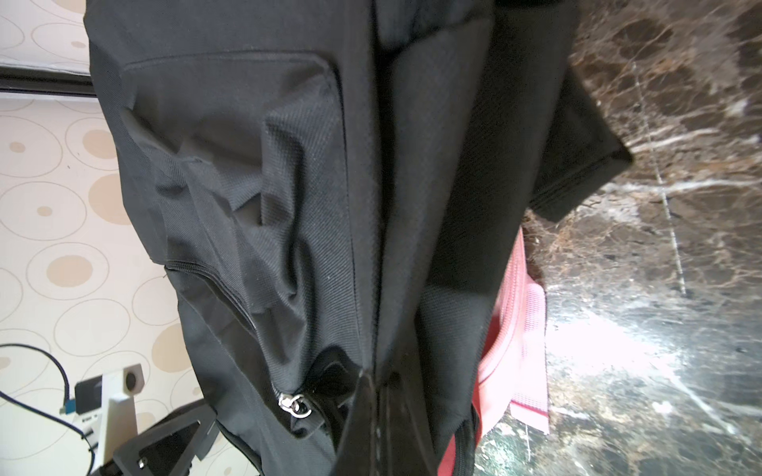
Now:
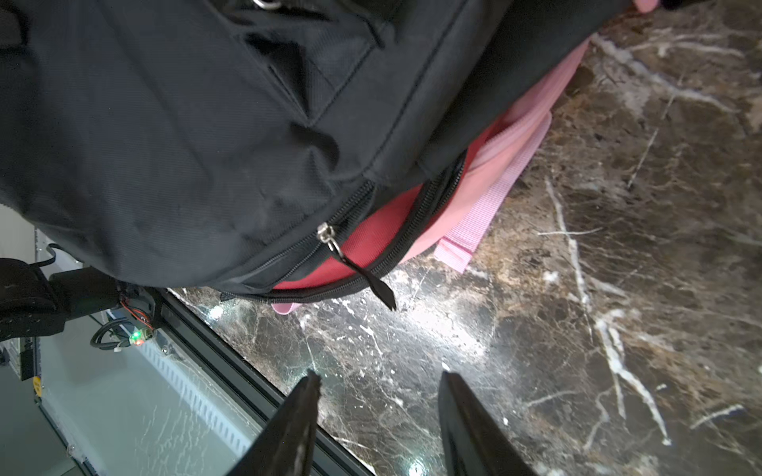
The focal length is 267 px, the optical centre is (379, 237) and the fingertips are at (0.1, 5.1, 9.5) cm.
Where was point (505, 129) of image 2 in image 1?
[497, 336]
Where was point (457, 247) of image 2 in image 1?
[530, 410]
